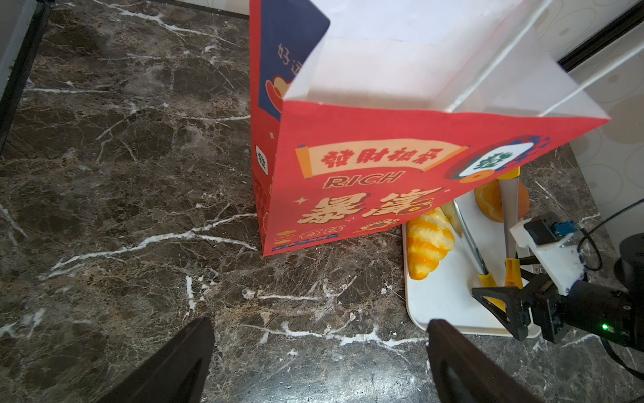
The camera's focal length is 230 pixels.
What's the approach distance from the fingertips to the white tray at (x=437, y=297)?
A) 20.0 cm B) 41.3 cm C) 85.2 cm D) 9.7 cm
A
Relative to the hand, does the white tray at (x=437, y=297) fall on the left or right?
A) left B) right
B
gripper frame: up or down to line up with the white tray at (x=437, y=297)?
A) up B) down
B
